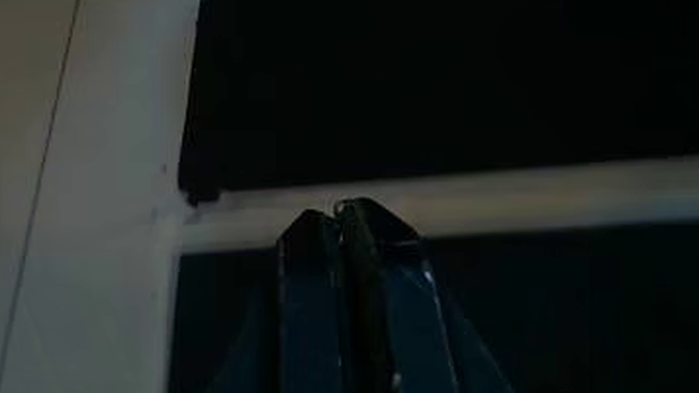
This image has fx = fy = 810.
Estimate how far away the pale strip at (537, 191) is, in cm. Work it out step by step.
Physical size ≈ 6.2 cm
Edges: (536, 170), (541, 229)
Size in pixels = √((541 − 536)² + (229 − 170)²) = 59 px
Depth = focal length × physical size / size in pixels = 810 × 6.2 / 59 = 85.1 cm
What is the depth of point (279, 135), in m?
0.885
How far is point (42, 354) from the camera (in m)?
0.815
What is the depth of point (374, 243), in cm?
9.0
